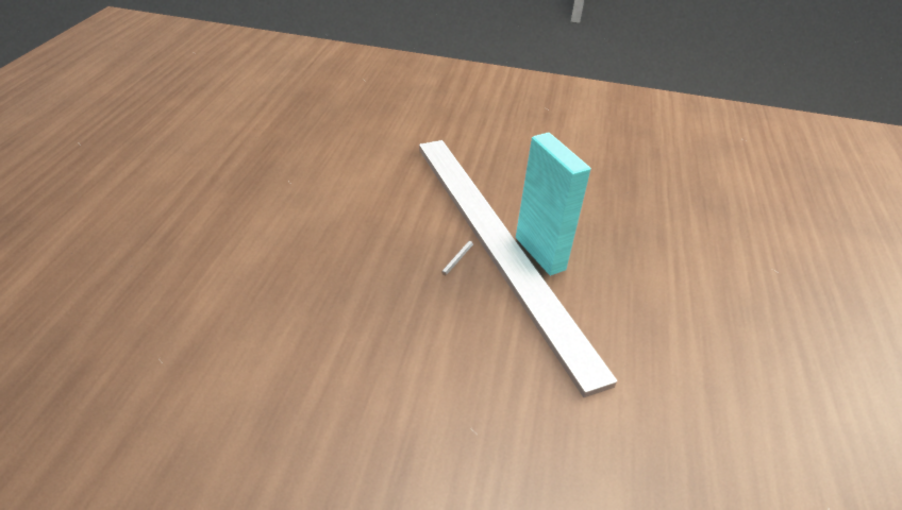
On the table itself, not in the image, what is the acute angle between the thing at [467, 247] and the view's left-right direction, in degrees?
Around 60 deg.

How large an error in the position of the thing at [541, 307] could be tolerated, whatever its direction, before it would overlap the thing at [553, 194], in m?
Around 0.005 meters.

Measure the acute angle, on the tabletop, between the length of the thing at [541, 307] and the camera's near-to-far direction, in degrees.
Around 25 deg.

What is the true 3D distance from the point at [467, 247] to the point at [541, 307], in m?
Around 0.065 meters.

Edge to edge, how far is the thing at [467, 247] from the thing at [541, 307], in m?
Around 0.006 meters.

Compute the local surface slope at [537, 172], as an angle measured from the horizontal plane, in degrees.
Around 90 deg.

